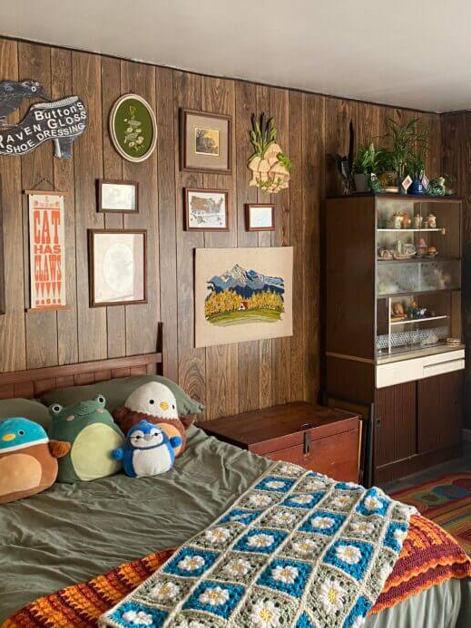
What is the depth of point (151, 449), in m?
3.19
